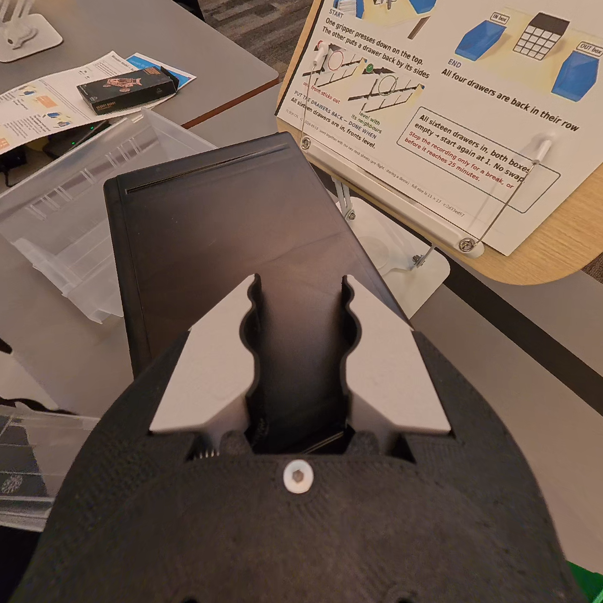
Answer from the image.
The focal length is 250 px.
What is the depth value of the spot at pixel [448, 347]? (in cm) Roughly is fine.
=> 36cm
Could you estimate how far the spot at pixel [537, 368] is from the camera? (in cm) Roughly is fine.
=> 35cm
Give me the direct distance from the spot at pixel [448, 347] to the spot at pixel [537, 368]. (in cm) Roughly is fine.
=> 12cm
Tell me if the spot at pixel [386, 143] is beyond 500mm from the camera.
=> No
